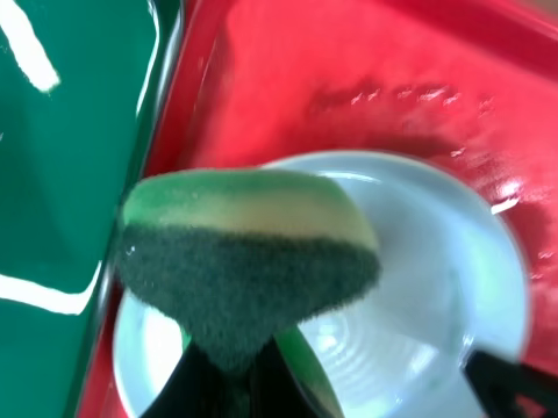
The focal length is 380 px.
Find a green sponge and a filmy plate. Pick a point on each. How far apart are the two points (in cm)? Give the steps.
Green sponge: pixel (249, 251), depth ≈ 7.1 cm
Filmy plate: pixel (445, 308), depth ≈ 18.3 cm
Offset across the image ≈ 10.7 cm
Depth offset = 18.3 - 7.1 = 11.2 cm
Total distance = √(offset across the image² + depth offset²) = √(10.7² + 11.2²) = 15.5 cm
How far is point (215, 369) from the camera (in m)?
0.076
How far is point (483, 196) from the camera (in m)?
0.178
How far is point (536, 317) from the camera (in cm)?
20.6
